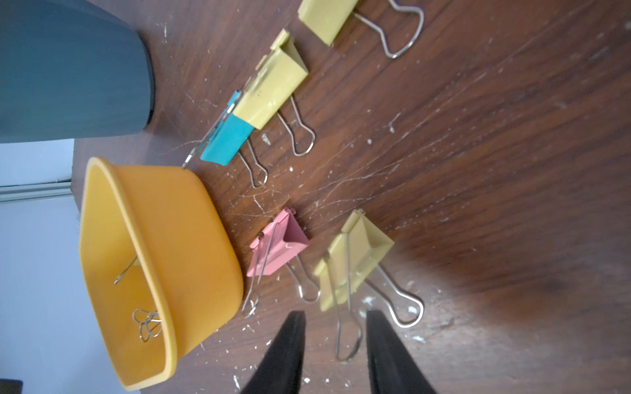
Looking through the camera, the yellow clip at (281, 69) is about 12 cm away.
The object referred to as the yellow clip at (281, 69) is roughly 5 cm long.
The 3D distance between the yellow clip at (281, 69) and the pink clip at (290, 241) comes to 10 cm.
